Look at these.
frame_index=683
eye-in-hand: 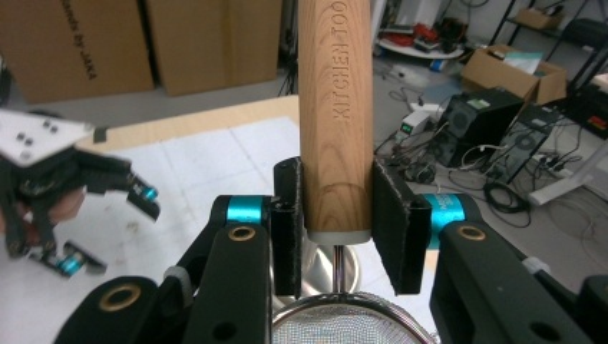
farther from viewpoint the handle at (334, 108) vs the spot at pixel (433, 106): The spot at pixel (433, 106)
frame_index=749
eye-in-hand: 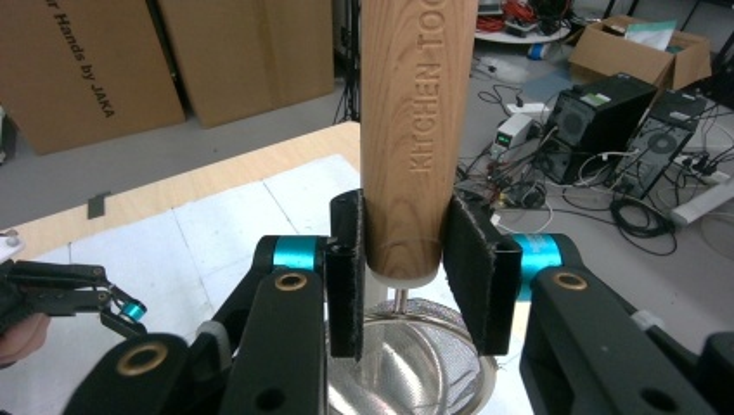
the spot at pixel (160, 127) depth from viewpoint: 1.8m
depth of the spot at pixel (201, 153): 1.7m
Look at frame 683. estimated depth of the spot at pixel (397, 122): 2.0m
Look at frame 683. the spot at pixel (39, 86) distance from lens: 1.6m
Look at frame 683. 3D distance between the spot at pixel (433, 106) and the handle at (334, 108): 2.4m
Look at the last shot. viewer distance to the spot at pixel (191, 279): 0.4m
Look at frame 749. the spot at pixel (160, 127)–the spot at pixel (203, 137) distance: 0.2m
